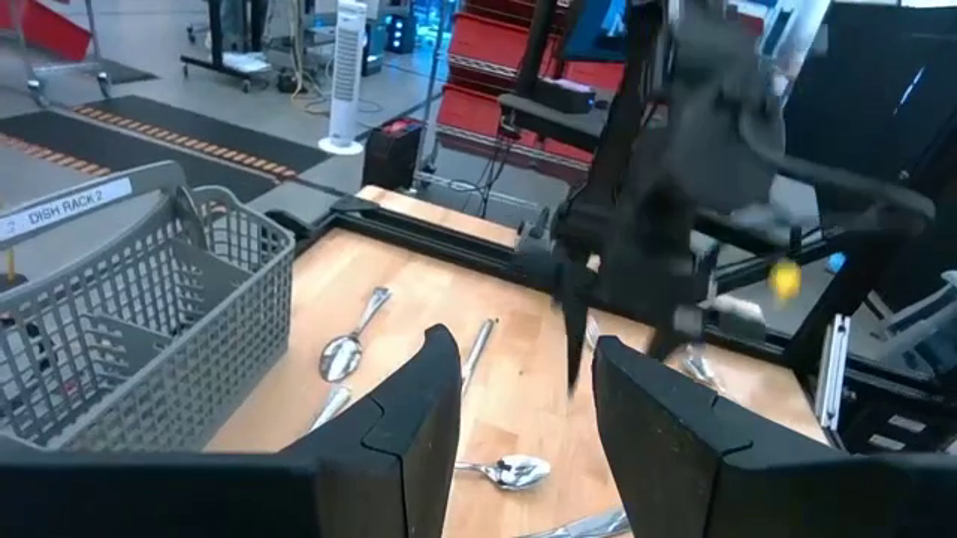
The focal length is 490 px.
Is the basket located at column 144, row 341 less than 0.9 m from the gripper's fingertips? Answer yes or no. Answer: Yes
How far does the handle located at column 91, row 196 sit to either side of the jaws? Use m. Reply in plain English. Answer: Probably 0.279 m left.
What is the forward (approach-axis) distance from the jaw tips to the handle located at column 91, row 196? Use m. Reply in plain English. Answer: Roughly 0.229 m.
